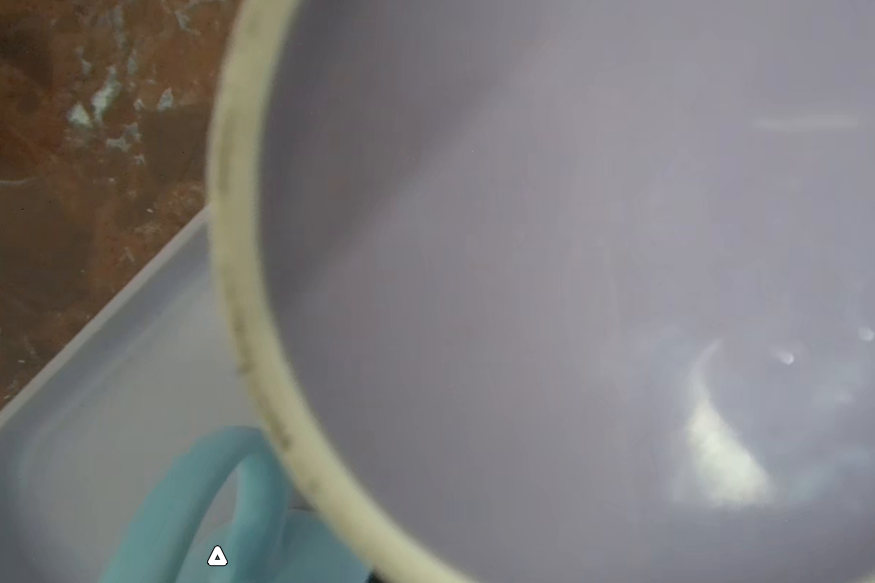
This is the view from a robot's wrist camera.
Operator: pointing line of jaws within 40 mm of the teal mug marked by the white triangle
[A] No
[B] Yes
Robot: [A] No
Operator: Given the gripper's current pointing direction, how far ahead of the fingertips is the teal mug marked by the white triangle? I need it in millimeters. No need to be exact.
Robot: 10 mm
